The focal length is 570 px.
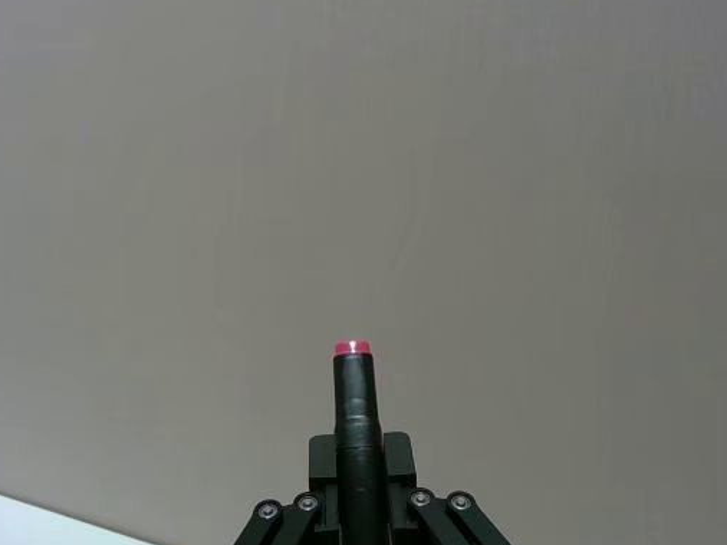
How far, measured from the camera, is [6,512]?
372mm

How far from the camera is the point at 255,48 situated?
256mm

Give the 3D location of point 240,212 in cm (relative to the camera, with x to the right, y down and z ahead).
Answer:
(-6.1, -3.0, 28.0)

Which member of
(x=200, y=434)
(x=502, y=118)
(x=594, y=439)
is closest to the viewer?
(x=502, y=118)

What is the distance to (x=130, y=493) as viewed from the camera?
358 millimetres

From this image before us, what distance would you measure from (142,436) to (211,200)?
16.0 cm

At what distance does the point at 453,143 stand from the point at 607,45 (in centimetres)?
6.7

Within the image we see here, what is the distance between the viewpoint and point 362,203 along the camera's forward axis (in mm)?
260

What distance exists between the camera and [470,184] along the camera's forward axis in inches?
9.63

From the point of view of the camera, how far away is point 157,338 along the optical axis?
31.6 centimetres

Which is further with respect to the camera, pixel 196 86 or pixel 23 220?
pixel 23 220

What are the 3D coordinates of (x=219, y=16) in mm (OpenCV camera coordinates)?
(-66, -117, 257)

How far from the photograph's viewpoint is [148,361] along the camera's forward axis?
1.058 feet

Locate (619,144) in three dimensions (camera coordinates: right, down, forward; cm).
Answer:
(10.0, -5.0, 22.4)

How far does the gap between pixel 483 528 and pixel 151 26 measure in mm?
259

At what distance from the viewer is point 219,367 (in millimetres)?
309

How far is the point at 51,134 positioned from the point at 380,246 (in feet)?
0.625

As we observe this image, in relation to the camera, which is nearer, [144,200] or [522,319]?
[522,319]

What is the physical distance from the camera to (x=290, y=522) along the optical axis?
0.447ft

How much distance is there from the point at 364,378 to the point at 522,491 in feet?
0.519

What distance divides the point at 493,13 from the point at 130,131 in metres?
0.184

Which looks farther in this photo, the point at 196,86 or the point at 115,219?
the point at 115,219

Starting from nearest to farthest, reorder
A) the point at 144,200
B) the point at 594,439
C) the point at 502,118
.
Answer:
the point at 502,118 < the point at 594,439 < the point at 144,200
